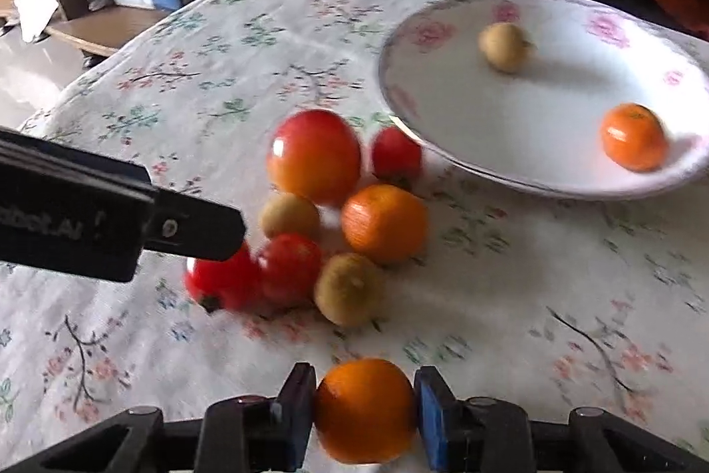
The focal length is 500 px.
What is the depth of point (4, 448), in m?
0.17
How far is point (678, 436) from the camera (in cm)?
14.5
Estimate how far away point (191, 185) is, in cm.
24.6
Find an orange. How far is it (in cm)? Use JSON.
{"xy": [363, 402], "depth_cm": 12.5}
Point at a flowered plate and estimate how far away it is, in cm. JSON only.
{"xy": [525, 131], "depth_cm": 23.3}
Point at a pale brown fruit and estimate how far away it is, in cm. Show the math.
Location: (348, 293)
Opposite edges: (336, 324), (363, 256)
Size in the image = √((363 − 336)² + (324 − 256)²) = 73 px
Physical size ≈ 2.7 cm
Depth = focal length × physical size / size in the image = 500 × 2.7 / 73 = 18.5 cm
